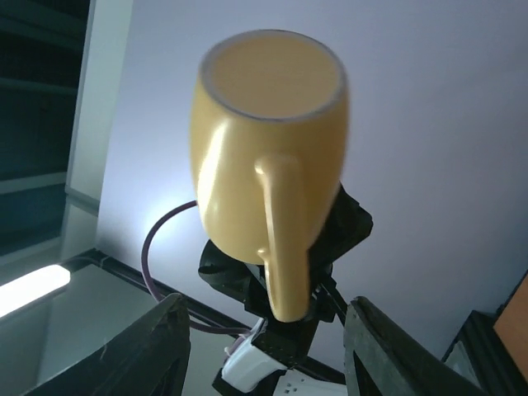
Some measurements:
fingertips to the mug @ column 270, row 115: 0.0 cm right / 4.6 cm up / 4.4 cm forward
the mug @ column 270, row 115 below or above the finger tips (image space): above
